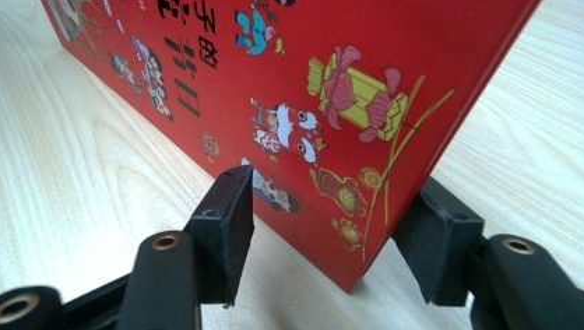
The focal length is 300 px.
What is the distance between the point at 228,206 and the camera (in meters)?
0.072

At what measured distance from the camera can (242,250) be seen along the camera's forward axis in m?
0.082

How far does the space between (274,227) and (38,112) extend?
150mm

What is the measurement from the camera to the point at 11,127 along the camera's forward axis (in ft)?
0.516

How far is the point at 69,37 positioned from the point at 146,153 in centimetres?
10.1

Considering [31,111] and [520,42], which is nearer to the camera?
[31,111]

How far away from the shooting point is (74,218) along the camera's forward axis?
0.128m

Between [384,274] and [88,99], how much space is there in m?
0.182

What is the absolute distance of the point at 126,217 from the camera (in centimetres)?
13.0

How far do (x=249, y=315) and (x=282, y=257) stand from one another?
0.96 inches

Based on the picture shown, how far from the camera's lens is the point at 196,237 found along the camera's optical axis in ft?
0.224

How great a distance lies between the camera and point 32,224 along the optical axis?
0.410 ft

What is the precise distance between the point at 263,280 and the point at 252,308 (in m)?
0.011

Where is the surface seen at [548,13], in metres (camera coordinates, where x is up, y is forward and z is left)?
(0.132, 0.263, -0.223)

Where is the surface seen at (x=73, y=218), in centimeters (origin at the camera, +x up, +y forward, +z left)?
(-2.3, 12.7, 9.3)

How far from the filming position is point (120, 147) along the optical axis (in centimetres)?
15.4

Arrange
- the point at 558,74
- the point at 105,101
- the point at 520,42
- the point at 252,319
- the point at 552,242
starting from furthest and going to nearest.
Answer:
the point at 520,42 → the point at 558,74 → the point at 105,101 → the point at 552,242 → the point at 252,319

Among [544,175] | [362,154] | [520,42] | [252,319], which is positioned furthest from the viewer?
[520,42]

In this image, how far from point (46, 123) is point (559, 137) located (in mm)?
281

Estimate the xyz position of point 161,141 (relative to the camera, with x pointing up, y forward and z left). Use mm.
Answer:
(12, 157, 68)

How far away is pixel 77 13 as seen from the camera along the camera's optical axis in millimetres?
158

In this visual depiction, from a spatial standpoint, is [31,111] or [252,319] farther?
[31,111]

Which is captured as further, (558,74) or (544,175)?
(558,74)
